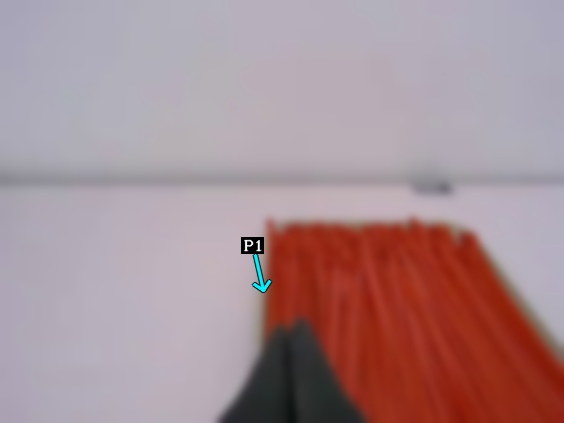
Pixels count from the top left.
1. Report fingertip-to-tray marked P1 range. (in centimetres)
around 26.0 centimetres
